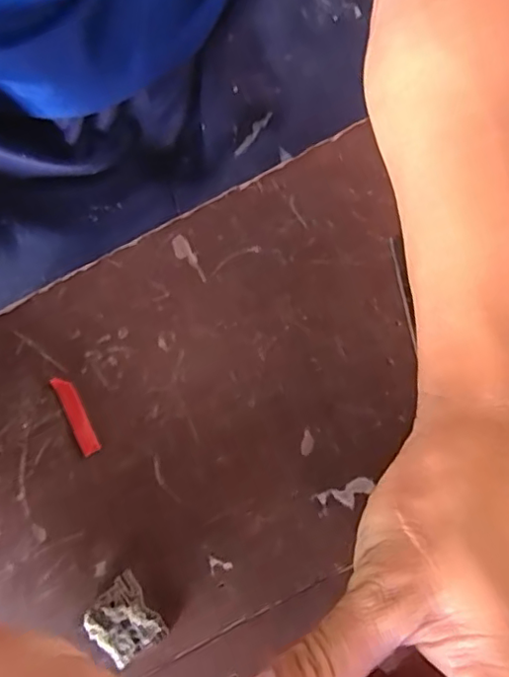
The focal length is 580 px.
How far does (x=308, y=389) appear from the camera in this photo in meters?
0.251

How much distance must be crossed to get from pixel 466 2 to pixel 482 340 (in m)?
0.129

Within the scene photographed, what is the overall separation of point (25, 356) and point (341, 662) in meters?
0.181

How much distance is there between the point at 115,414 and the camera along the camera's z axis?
0.256 metres

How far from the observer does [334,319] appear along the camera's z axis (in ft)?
0.840

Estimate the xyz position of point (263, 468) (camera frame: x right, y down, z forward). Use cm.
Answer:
(0.4, 5.4, 24.5)

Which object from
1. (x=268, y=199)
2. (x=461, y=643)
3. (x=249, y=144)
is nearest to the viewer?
(x=461, y=643)

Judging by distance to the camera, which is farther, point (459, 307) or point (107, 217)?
point (107, 217)

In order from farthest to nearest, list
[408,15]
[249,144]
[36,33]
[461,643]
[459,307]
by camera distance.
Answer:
1. [249,144]
2. [36,33]
3. [408,15]
4. [459,307]
5. [461,643]

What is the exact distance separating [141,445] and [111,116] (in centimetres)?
26.3

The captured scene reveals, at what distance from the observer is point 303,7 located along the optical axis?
40.3 cm

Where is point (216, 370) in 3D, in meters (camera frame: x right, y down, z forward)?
(-0.016, 0.014, 0.256)

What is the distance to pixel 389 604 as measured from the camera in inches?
6.91

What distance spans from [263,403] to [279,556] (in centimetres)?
6.2

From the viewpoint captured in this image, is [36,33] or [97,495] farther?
[36,33]

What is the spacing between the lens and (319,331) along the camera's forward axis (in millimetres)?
256

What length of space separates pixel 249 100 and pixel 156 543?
303mm

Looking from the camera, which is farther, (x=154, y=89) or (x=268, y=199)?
(x=154, y=89)

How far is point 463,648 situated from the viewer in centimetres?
16.7

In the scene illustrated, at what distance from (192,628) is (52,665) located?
6.5cm

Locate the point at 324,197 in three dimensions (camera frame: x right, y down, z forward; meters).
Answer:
(0.033, -0.065, 0.268)

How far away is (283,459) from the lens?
0.805ft

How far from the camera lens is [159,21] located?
37.5cm
